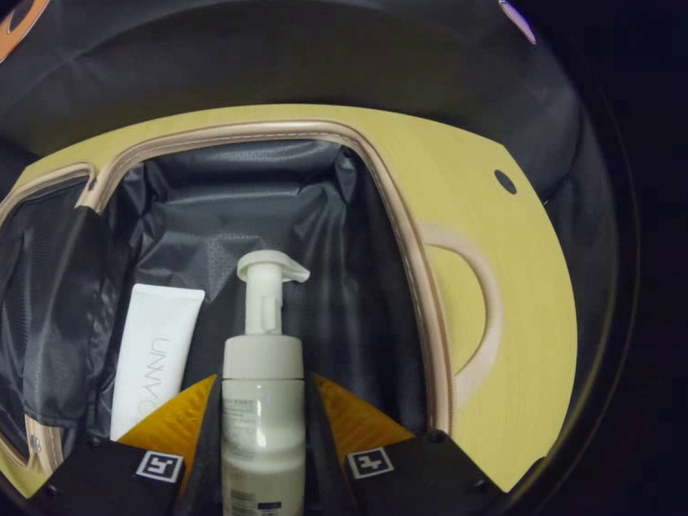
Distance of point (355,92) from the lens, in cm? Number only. 47.8
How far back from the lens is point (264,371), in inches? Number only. 4.3
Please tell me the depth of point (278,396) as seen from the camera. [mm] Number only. 106
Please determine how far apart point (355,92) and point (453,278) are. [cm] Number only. 40.8
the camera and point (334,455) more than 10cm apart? nope
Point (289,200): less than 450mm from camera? yep
